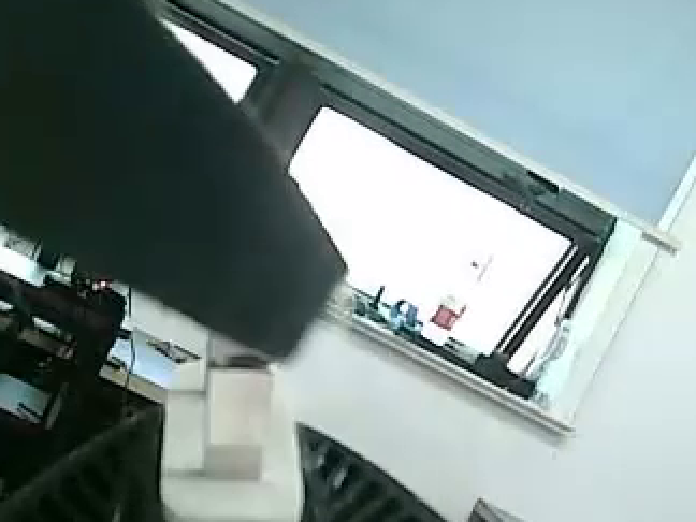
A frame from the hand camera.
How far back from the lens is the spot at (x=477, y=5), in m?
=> 2.46
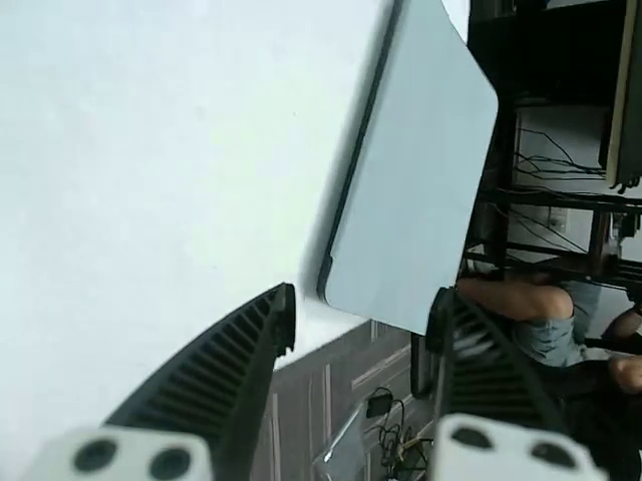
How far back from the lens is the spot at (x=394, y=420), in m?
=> 1.64
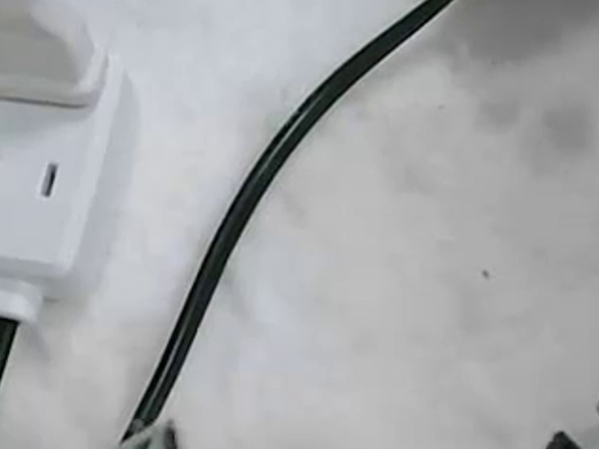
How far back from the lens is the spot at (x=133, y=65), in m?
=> 0.17
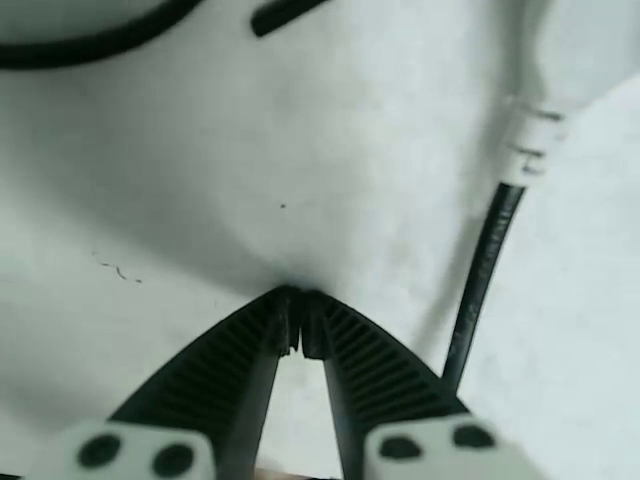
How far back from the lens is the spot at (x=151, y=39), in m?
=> 0.12
